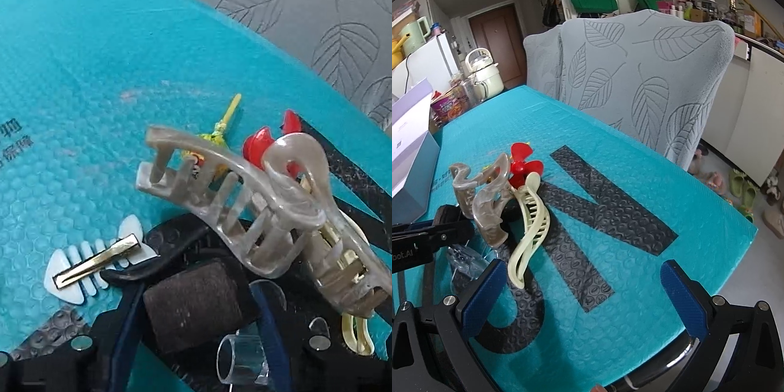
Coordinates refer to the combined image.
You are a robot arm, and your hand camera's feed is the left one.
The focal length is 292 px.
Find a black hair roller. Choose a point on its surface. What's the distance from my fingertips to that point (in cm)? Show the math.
Where the fingertips would meet: pixel (196, 287), depth: about 13.1 cm
Black hair roller: pixel (193, 312), depth: about 9.2 cm
Ahead = object depth - fingertip depth = 9.2 - 13.1 = -3.9 cm
Right of the fingertips: about -0.1 cm
Down from the fingertips: about -0.1 cm
Total distance = sqrt(ahead^2 + right^2 + down^2) = sqrt((-3.9)^2 + (-0.1)^2 + (-0.1)^2) = 3.9 cm
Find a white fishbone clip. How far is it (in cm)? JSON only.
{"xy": [93, 266], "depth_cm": 12.7}
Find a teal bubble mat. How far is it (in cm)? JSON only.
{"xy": [65, 90], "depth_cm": 17.7}
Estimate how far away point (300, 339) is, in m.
0.079
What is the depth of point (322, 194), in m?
0.126
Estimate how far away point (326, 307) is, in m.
0.145
